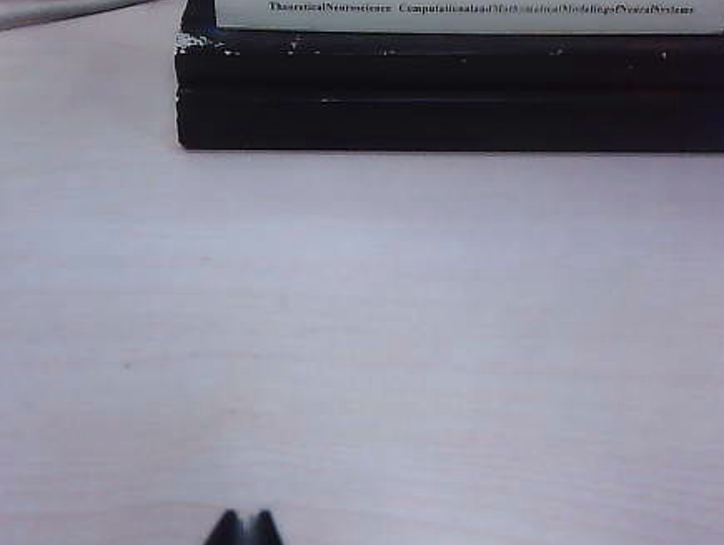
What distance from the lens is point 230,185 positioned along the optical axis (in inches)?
13.85

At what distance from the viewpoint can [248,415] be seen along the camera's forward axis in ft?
0.832

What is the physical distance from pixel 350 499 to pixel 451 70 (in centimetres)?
22.1

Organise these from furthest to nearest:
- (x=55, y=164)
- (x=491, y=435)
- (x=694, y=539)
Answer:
(x=55, y=164) → (x=491, y=435) → (x=694, y=539)

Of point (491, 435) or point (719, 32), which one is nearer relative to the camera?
point (491, 435)

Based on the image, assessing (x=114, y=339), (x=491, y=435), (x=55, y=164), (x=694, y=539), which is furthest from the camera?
(x=55, y=164)

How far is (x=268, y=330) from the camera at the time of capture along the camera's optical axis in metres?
0.283

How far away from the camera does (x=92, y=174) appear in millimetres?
354

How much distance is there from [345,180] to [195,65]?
3.60 inches

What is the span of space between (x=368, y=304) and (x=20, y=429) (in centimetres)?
13.1

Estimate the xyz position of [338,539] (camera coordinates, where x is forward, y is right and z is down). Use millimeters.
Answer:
(223, -7, 76)

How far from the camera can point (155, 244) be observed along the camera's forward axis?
1.042ft

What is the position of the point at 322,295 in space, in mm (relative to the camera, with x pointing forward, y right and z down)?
(299, -16, 9)

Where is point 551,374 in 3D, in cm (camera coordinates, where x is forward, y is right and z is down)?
(27.5, 6.7, 3.5)

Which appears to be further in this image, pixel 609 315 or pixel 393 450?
pixel 609 315

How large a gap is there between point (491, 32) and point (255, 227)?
0.514ft

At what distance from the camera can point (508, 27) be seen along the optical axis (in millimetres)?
375

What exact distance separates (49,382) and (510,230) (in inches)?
7.77

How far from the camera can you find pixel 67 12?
490mm

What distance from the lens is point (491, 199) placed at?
0.352 metres

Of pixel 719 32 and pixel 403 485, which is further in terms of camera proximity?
pixel 719 32

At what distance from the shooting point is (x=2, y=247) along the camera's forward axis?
1.020ft

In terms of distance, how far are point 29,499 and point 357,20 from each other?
0.258 meters
